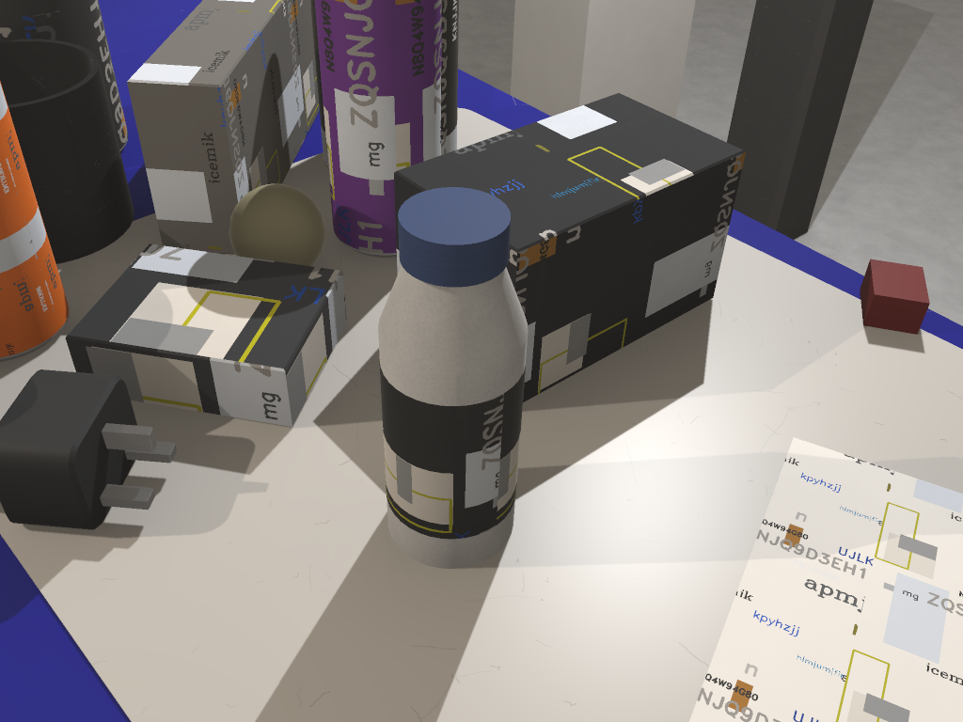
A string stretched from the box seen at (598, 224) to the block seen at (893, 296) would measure 6.0in.
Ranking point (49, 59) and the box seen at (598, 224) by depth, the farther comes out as point (49, 59).
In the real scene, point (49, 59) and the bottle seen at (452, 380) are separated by 12.5in, point to point.
